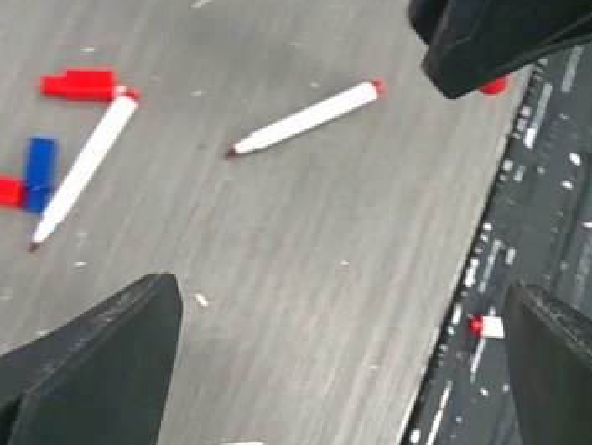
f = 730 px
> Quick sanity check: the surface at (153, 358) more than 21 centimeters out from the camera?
nope
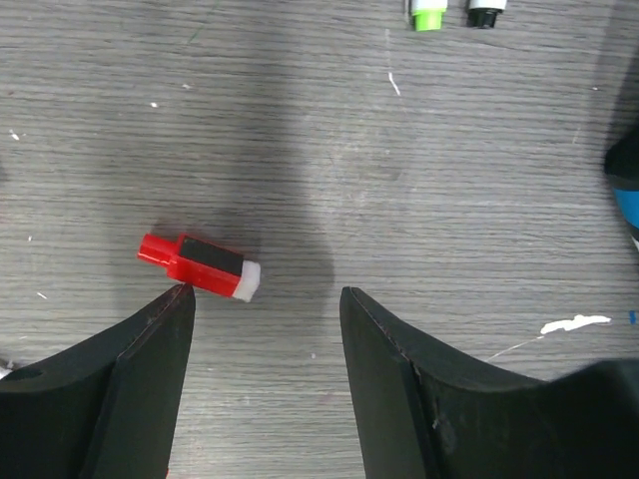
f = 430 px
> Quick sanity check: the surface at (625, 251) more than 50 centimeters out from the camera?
nope
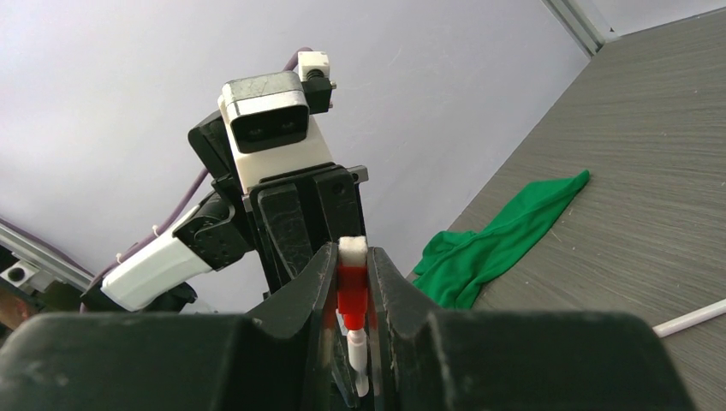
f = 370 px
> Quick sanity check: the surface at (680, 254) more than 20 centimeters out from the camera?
yep
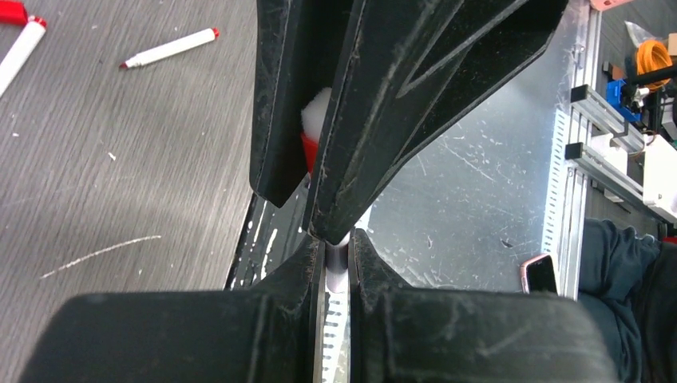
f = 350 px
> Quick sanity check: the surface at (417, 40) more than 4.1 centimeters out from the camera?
yep
